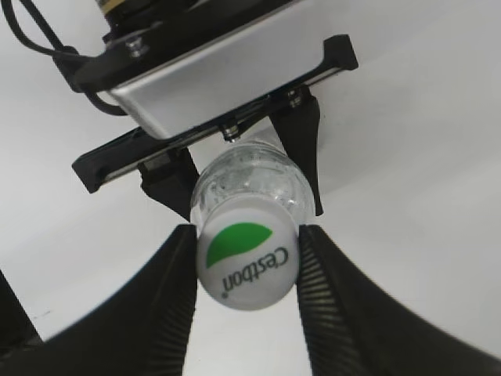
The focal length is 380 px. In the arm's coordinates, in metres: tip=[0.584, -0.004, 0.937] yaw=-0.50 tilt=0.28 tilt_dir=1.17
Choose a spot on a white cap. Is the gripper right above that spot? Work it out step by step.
White cap: pixel (246, 265)
Spot straight below the gripper: (248, 253)
Error right in the picture ≈ -0.001 m
Error up in the picture ≈ 0.000 m
Picture right, in the arm's axes = (cos(yaw), sin(yaw)) = (cos(-0.50), sin(-0.50)) = (0.878, -0.479)
Picture up, in the arm's axes = (-sin(yaw), cos(yaw)) = (0.479, 0.878)
Move = error right * picture right + error up * picture up = -0.001 * (0.878, -0.479) + 0.000 * (0.479, 0.878) = (-0.001, 0.000) m
Goal = tip + move = (0.584, -0.004) + (-0.001, 0.000) = (0.583, -0.004) m
Distance to move = sqrt((-0.001)^2 + 0.000^2) = 0.001 m
Lined up (within 0.02 m)? 0.001 < 0.02, so yes
